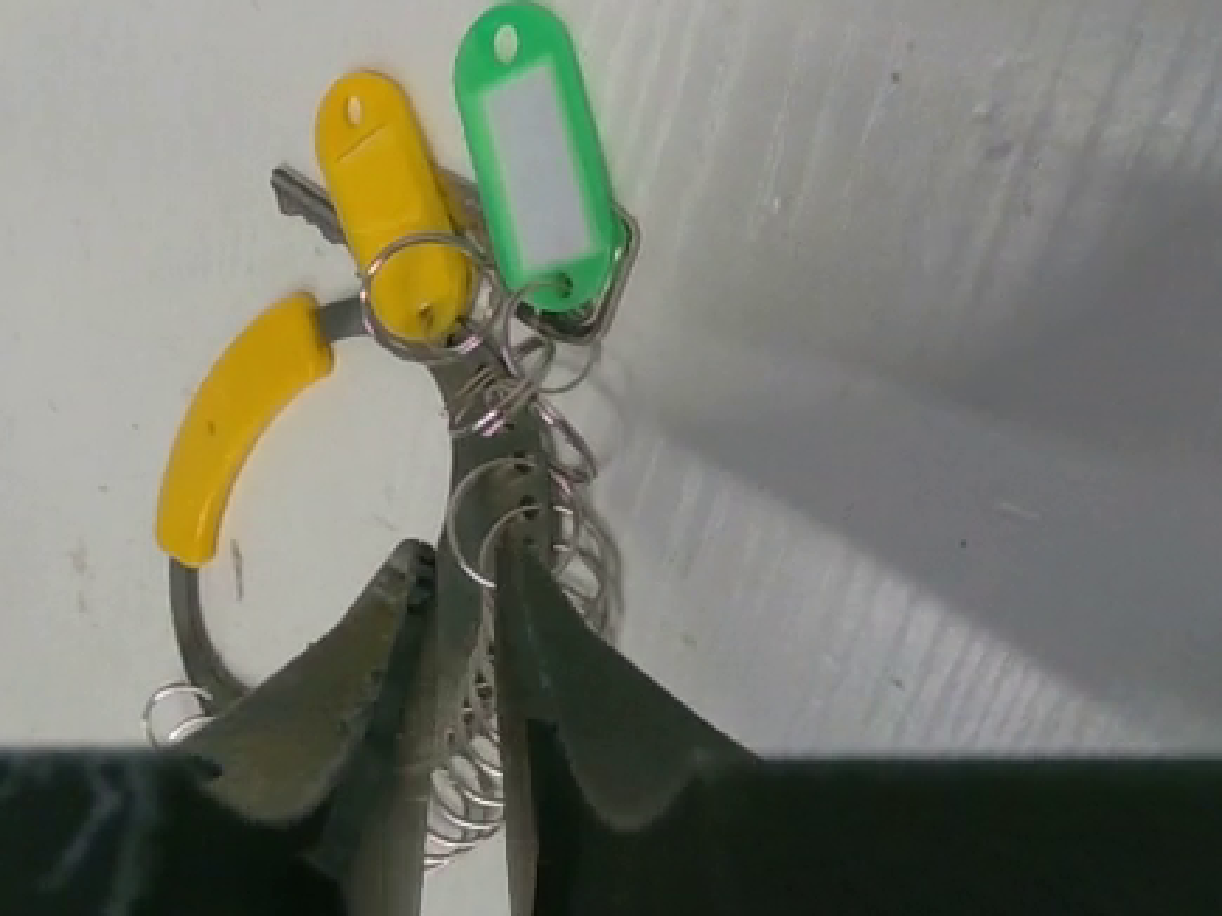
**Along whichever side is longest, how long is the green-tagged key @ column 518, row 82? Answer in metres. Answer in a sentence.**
At full length, the green-tagged key @ column 518, row 82 measures close to 0.049m.

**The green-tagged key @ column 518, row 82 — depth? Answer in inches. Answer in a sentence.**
Looking through the camera, the green-tagged key @ column 518, row 82 is about 6.8in away.

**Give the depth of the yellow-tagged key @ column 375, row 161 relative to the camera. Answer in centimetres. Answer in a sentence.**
The estimated depth of the yellow-tagged key @ column 375, row 161 from the camera is 19.1cm.

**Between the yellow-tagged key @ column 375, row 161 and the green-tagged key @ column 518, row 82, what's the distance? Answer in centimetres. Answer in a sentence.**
Measured in 3D, the distance from the yellow-tagged key @ column 375, row 161 to the green-tagged key @ column 518, row 82 is 3.2cm.

